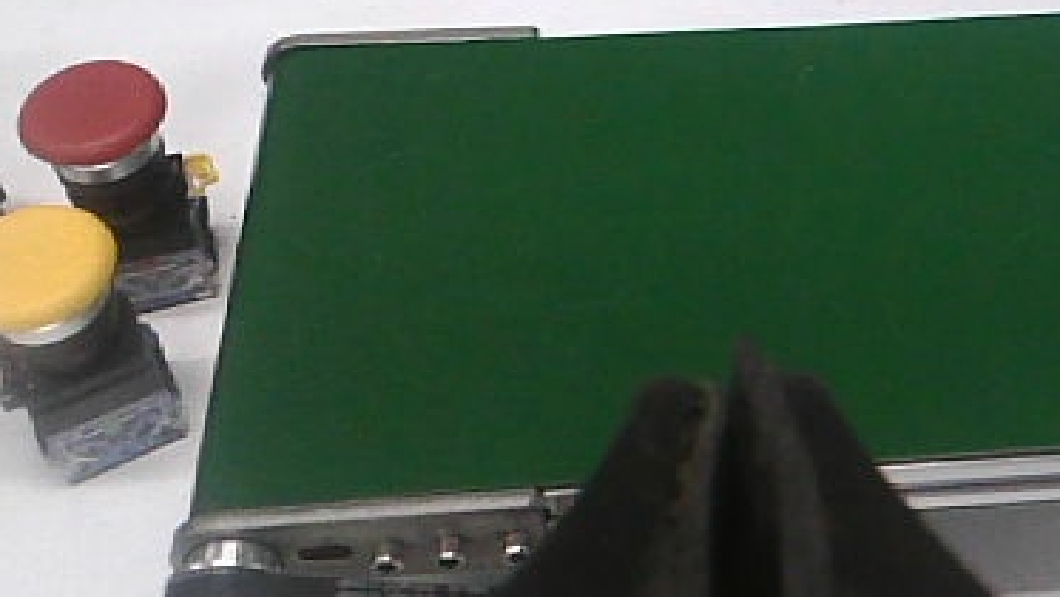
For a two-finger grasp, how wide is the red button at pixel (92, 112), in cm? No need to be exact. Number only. 4
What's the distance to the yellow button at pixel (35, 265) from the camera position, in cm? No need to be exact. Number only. 34
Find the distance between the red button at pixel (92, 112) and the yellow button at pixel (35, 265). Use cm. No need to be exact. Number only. 5
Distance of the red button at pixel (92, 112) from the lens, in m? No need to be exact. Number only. 0.38
